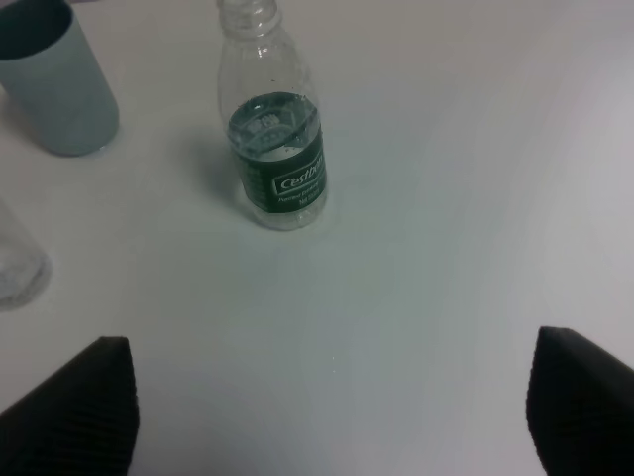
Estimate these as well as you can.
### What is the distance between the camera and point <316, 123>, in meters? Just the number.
0.358

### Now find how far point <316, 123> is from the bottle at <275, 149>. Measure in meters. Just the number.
0.032

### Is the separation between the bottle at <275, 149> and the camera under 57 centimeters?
yes

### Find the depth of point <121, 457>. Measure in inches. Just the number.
4.2

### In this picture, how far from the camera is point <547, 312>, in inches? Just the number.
14.2

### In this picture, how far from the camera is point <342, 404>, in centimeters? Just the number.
34.0

